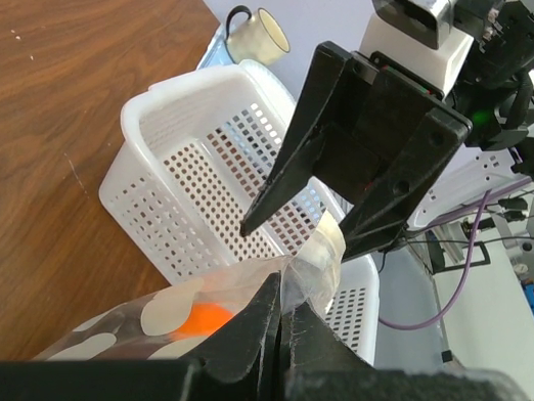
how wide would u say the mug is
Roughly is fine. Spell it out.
one hundred five millimetres

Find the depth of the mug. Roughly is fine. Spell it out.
six hundred eighty-nine millimetres

